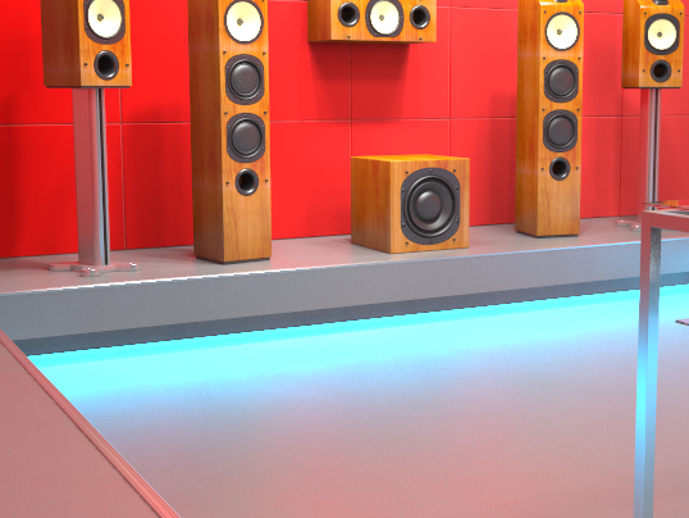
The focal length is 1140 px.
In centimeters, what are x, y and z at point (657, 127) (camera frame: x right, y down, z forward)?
(141, -59, 503)

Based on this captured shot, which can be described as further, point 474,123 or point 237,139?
point 474,123

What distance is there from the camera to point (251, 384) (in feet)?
11.4

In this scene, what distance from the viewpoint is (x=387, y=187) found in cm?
439

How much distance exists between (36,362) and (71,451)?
71.9 inches

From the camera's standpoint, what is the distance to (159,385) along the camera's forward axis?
3.46 meters

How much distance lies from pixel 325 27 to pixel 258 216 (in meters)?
0.92

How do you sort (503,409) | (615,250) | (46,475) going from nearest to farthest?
1. (46,475)
2. (503,409)
3. (615,250)

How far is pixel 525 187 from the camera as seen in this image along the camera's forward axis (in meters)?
4.91

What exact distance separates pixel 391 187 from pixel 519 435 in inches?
64.9

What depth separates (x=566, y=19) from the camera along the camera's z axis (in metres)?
4.73

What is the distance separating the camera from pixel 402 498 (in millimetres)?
2476

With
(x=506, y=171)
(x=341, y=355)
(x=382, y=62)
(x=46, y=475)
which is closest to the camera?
(x=46, y=475)

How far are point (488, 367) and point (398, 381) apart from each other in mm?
336

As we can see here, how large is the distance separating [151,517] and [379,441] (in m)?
1.22

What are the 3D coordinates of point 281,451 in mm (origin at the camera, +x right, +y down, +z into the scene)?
(-154, 473, 2810)

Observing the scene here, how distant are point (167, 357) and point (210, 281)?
295 millimetres

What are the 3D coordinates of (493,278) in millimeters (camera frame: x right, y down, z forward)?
(584, 78, 4414)

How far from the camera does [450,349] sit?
3.88m

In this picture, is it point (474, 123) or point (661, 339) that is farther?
point (474, 123)

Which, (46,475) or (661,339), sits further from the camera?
(661,339)

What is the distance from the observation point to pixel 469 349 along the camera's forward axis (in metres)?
3.88

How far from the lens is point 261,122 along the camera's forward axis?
418 cm
